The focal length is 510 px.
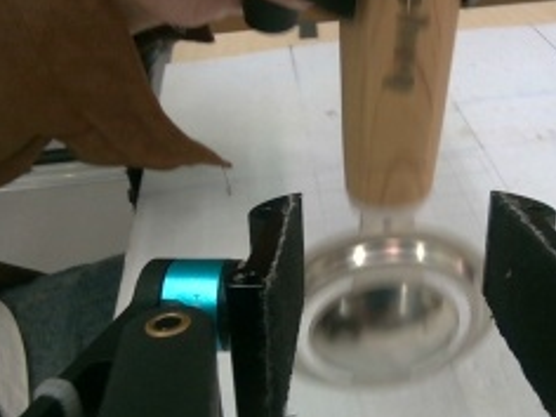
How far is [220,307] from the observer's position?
78 millimetres

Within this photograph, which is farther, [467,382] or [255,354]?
[467,382]

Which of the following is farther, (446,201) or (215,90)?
(215,90)

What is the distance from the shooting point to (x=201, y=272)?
8.1 cm

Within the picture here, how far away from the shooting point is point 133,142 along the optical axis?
274 mm

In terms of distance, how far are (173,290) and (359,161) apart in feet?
0.18

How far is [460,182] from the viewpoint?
34.2 centimetres

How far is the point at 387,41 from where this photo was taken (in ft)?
0.33

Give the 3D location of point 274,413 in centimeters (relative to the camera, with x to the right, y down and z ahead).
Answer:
(0.0, 3.2, 8.0)

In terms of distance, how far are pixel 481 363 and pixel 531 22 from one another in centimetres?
46.5

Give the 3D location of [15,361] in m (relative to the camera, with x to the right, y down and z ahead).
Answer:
(-0.186, 0.110, 0.389)

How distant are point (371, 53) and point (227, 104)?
364 millimetres

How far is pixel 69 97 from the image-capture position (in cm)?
25.3

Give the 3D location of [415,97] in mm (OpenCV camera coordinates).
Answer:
(29, -23, 106)

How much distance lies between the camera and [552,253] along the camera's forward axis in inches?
3.11

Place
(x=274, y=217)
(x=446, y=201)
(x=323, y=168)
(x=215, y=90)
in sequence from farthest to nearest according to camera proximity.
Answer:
(x=215, y=90)
(x=323, y=168)
(x=446, y=201)
(x=274, y=217)

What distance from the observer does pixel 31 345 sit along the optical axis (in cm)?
41.1

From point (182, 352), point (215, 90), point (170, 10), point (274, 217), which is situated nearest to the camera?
point (182, 352)

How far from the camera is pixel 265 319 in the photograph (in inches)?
2.92

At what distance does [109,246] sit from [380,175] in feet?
4.46

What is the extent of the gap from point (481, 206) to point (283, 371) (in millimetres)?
277

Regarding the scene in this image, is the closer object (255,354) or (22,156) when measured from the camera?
(255,354)

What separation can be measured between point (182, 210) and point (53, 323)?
158 millimetres
